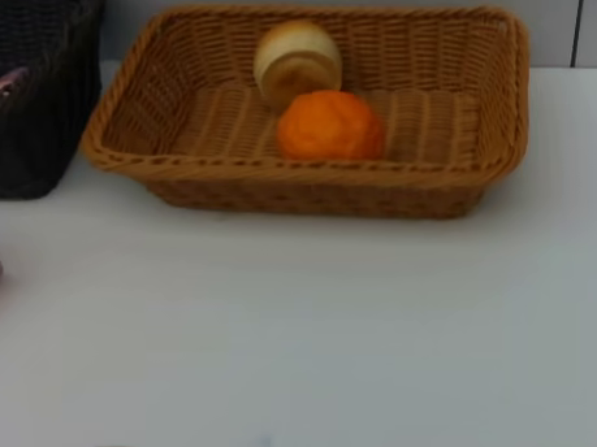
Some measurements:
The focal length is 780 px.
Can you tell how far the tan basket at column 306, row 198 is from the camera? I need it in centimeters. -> About 53.9 cm from the camera.
